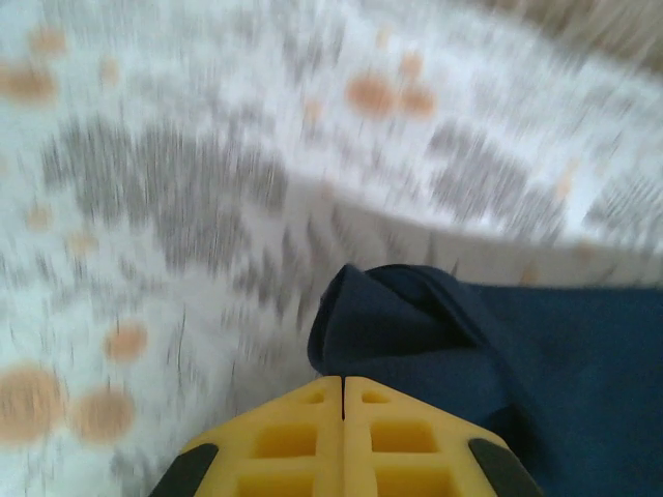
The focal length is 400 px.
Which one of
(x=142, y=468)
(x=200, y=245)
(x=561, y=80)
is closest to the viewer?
(x=142, y=468)

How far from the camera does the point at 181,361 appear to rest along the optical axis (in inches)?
9.03

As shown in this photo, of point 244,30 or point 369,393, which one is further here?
point 244,30

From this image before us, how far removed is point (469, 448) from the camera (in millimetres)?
61

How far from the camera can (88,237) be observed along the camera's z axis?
0.242 meters

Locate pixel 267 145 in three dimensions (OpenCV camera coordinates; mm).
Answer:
(-48, -75, 291)

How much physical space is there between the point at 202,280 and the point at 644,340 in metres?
0.292

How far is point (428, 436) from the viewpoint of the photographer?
0.069 m

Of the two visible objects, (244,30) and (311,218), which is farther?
(244,30)

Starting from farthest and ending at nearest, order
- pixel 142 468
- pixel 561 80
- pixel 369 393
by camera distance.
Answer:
pixel 561 80, pixel 142 468, pixel 369 393

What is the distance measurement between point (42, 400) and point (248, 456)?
0.207 metres

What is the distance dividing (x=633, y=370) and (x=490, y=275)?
0.344 ft

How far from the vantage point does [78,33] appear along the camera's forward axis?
289 mm

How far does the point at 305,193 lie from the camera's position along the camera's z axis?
28.4cm

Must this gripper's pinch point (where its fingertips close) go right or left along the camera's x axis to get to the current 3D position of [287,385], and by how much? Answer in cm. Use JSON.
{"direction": "left", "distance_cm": 3.0}

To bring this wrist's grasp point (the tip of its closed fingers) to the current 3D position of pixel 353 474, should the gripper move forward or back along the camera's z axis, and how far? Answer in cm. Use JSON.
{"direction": "back", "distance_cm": 3.8}

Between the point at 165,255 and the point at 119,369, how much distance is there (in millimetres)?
70

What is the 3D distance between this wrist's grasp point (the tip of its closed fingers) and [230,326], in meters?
0.162

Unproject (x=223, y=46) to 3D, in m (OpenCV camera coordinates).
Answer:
(-0.087, -0.159, 0.313)

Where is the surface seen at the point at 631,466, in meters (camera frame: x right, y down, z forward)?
(0.177, 0.130, 0.239)

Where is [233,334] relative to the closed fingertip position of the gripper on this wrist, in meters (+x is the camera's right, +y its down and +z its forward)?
(-0.062, 0.017, 0.147)

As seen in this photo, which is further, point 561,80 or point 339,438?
point 561,80

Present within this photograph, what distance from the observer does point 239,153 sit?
0.284 m

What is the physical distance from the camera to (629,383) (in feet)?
0.832

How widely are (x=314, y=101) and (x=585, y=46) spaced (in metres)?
0.320

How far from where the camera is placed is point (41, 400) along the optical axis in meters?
0.209

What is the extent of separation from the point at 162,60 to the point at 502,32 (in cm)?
31.7
